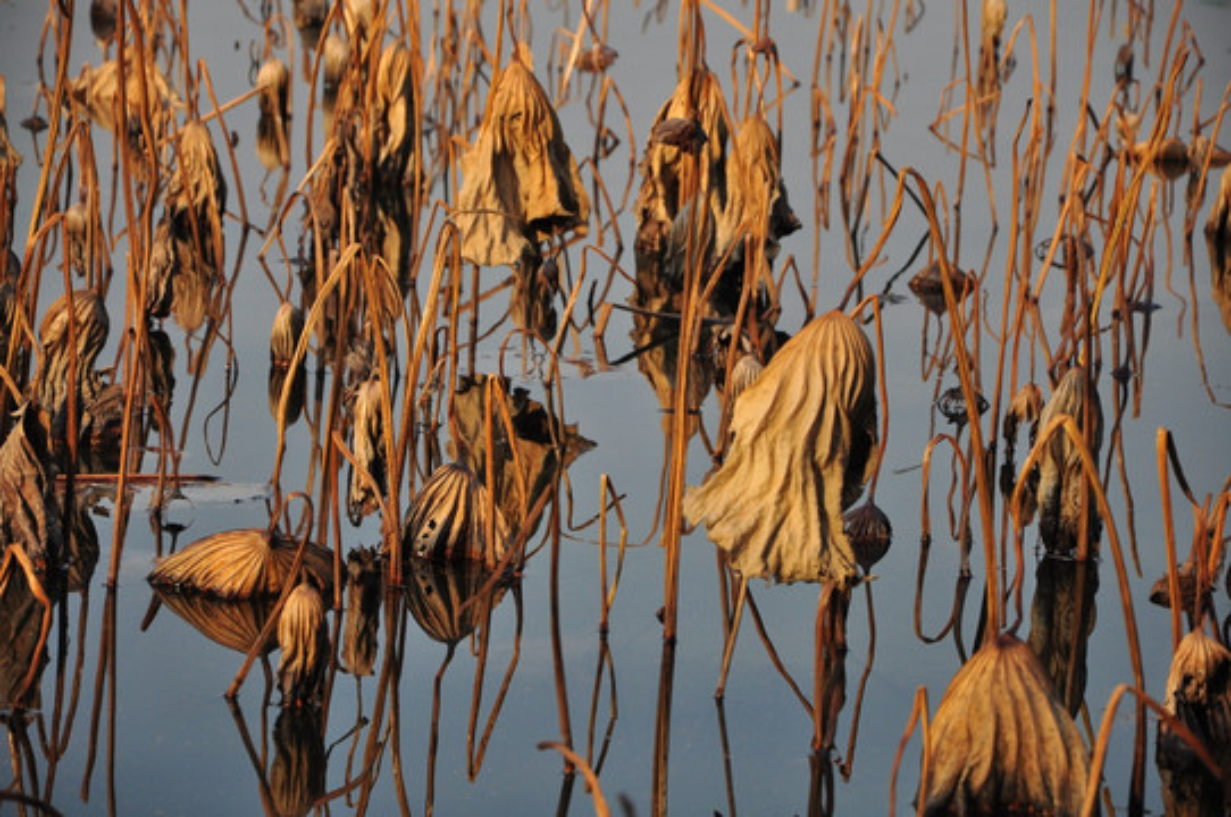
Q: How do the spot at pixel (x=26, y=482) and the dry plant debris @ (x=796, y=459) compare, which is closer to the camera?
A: The dry plant debris @ (x=796, y=459).
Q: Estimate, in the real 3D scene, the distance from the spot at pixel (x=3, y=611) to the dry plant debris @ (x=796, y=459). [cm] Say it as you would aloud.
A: One hundred sixteen centimetres.
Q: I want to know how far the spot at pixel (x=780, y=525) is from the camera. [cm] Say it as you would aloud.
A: Two hundred ninety-one centimetres.
